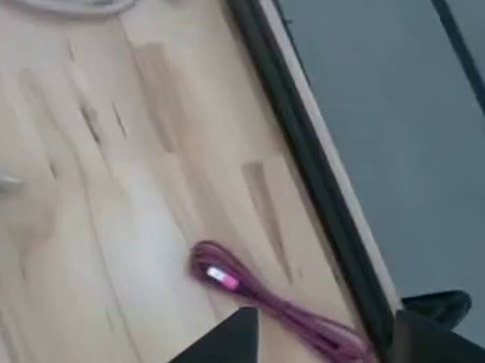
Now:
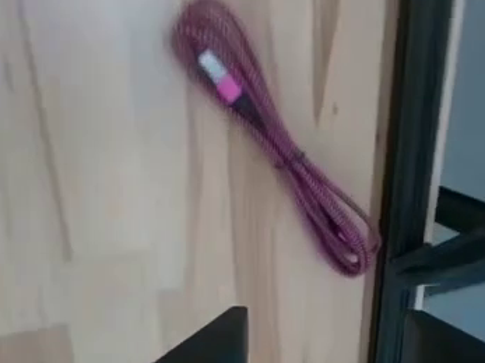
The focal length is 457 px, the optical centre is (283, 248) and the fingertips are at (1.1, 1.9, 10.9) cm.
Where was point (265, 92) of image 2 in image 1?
[252, 276]
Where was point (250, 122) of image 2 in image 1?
[249, 296]
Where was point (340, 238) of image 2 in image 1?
[341, 351]
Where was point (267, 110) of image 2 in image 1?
[257, 286]
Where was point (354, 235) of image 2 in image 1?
[350, 345]
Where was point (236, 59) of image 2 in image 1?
[229, 265]
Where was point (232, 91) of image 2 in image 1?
[232, 283]
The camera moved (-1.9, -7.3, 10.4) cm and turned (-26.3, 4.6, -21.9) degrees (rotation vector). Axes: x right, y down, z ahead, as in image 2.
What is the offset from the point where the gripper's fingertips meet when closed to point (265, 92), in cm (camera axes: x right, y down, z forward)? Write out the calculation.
Match in image 1: (252, 276)
Lens distortion: small
Without the rotation = (252, 276) rotated by (26.3, -4.6, 21.9) degrees = (245, 37)
Shift in y = 37 − 92 = -55 px
Pixels from centre = 37 − 248 = -211 px
Depth = (focal length × move down − pixels from centre × move ahead) / shift = (457 × (-7.3) − (-211) × 10.4) / (-55) = (-3336.1 − (-2194.4)) / (-55) = -1141.7 / (-55) = 20.8 cm
Right of the camera = (x − centre x) × depth / focal length = (265 − 283) × 20.8 / 457 = -0.8 cm
Down from the camera = (y − centre y) × depth / focal length = (92 − 248) × 20.8 / 457 = -7.1 cm
Offset = (right, down, depth) − fingertips = (-0.8, -7.1, 20.8) − (1.1, 1.9, 10.9) = (-1.9, -9.0, 9.9) cm
Between the fingers? no
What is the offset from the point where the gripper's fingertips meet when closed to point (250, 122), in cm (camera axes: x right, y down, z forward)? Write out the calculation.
Match in image 1: (249, 296)
Lens distortion: small
Without the rotation = (249, 296) rotated by (26.3, -4.6, 21.9) degrees = (234, 58)
Shift in y = 58 − 122 = -64 px
Pixels from centre = 58 − 248 = -190 px
Depth = (focal length × move down − pixels from centre × move ahead) / shift = (457 × (-7.3) − (-190) × 10.4) / (-64) = (-3336.1 − (-1976)) / (-64) = -1360.1 / (-64) = 21.3 cm
Right of the camera = (x − centre x) × depth / focal length = (250 − 283) × 21.3 / 457 = -1.5 cm
Down from the camera = (y − centre y) × depth / focal length = (122 − 248) × 21.3 / 457 = -5.9 cm
Offset = (right, down, depth) − fingertips = (-1.5, -5.9, 21.3) − (1.1, 1.9, 10.9) = (-2.6, -7.8, 10.4) cm
Between the fingers? no
